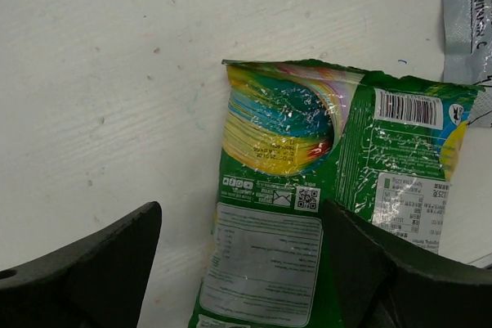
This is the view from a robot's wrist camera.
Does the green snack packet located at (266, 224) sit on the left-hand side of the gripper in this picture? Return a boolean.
False
